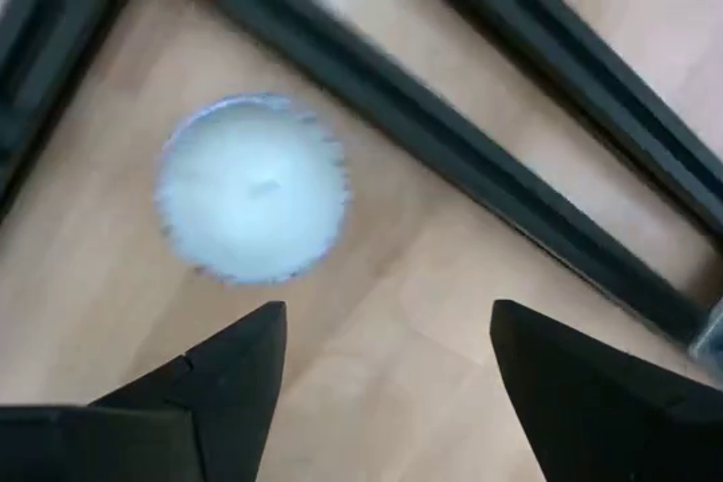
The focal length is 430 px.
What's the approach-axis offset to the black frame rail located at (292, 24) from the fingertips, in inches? 2.7 inches
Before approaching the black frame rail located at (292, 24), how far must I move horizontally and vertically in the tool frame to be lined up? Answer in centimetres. 2.9 centimetres left / 7.4 centimetres up
